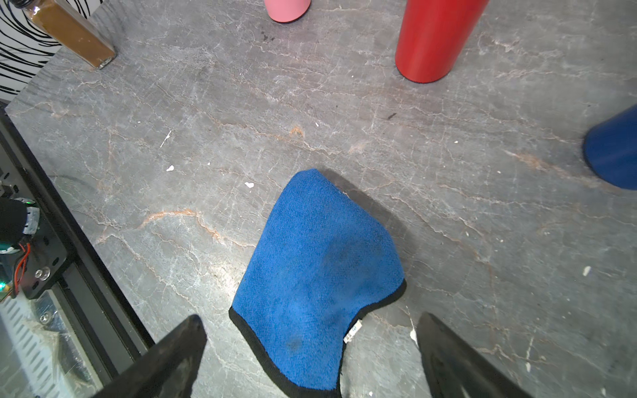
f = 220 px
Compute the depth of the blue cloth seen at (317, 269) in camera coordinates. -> 19.3 centimetres.
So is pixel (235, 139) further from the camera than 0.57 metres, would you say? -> No.
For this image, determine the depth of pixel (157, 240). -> 27.4 centimetres.
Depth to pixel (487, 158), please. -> 22.3 centimetres.
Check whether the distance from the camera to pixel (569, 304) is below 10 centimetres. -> No.
